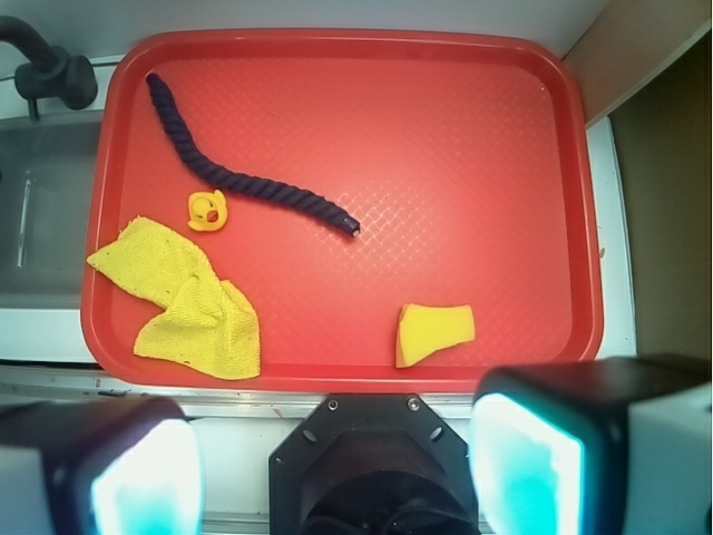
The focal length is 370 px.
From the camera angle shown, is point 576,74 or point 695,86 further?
point 576,74

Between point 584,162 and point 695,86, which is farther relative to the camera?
point 584,162

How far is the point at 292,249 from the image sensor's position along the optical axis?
295mm

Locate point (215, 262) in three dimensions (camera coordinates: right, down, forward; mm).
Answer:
(-99, -8, 293)

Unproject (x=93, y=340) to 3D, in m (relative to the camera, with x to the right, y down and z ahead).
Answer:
(-0.193, 0.053, 0.278)

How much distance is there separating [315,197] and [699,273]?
28.7 centimetres

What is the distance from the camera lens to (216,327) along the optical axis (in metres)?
0.272

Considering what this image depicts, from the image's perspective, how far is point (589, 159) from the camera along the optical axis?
0.959 ft

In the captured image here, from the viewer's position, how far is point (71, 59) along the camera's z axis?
0.307 metres

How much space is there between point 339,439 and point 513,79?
333 millimetres

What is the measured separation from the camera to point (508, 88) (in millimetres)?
313

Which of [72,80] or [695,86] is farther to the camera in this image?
[72,80]

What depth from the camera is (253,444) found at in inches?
11.07

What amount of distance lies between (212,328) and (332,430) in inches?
4.58

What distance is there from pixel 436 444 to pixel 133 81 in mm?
390

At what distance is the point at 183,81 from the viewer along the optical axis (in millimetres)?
311

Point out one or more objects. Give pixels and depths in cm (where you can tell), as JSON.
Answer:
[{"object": "red textured plastic tray", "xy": [445, 134], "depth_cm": 30.7}, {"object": "duck", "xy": [206, 211], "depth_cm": 28.1}, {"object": "blue rope", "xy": [237, 182]}]

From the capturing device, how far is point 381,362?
28.5cm
